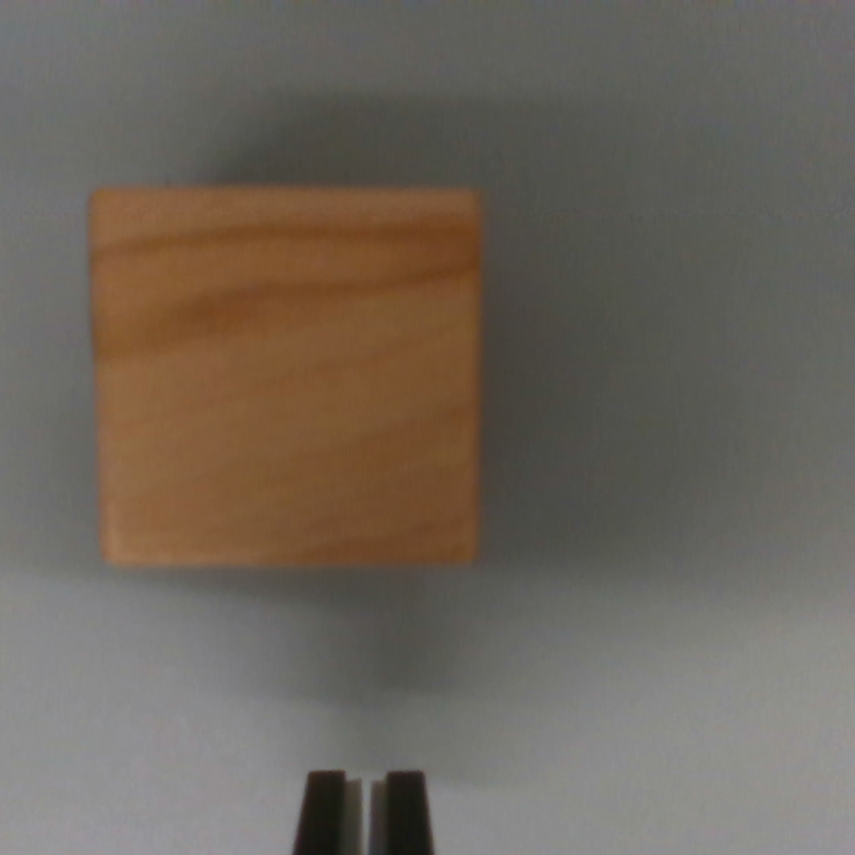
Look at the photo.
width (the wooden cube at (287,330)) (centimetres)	4.4
